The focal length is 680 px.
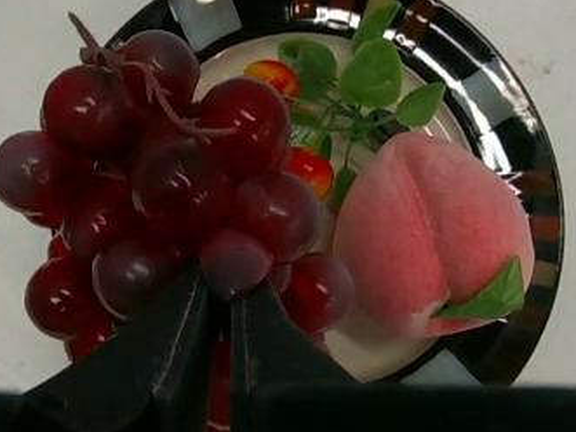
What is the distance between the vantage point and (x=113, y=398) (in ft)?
0.251

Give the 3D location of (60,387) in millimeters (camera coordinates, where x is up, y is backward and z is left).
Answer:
(-20, -80, 27)

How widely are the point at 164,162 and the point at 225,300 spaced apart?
3.0cm

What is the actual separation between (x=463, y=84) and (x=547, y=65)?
6.1 centimetres

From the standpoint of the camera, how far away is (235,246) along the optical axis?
0.427 ft

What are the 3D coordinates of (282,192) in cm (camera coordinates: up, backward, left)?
(0.5, -14.0, 0.1)

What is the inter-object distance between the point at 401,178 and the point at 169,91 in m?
0.132

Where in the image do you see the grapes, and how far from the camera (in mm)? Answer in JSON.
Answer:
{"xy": [157, 189], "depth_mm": 133}

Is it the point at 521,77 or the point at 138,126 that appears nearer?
the point at 138,126

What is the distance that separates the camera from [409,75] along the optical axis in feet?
1.067

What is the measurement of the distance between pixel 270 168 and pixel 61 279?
0.052 meters

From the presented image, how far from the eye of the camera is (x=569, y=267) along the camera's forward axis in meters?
0.334

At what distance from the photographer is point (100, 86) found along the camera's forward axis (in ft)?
0.462

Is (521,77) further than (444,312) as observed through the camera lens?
Yes

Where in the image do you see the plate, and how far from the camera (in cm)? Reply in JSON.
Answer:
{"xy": [498, 110], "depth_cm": 32.1}

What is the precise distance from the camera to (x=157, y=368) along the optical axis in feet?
0.283

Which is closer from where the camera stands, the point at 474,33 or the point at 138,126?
the point at 138,126

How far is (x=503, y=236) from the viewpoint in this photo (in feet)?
0.794

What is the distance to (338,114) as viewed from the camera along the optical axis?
11.76 inches

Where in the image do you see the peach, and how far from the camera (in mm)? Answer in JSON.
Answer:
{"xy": [432, 227], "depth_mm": 246}
